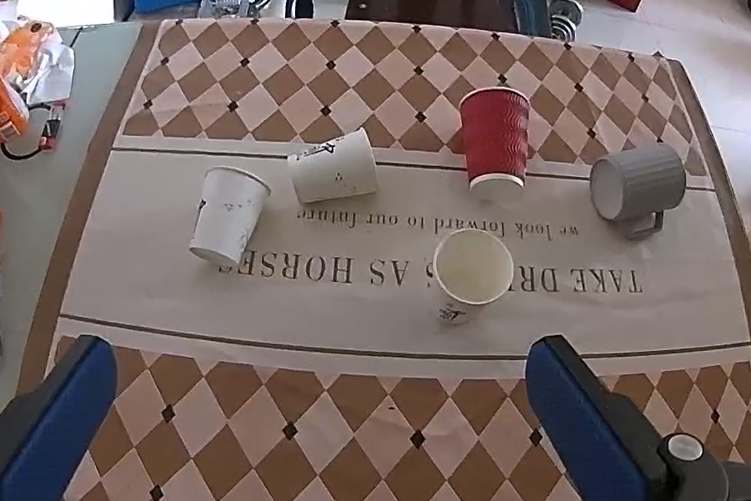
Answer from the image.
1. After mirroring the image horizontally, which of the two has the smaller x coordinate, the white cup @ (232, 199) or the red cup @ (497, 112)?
The red cup
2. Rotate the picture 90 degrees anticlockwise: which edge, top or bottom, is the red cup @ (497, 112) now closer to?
Top
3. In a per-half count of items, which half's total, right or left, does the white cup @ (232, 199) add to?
Left
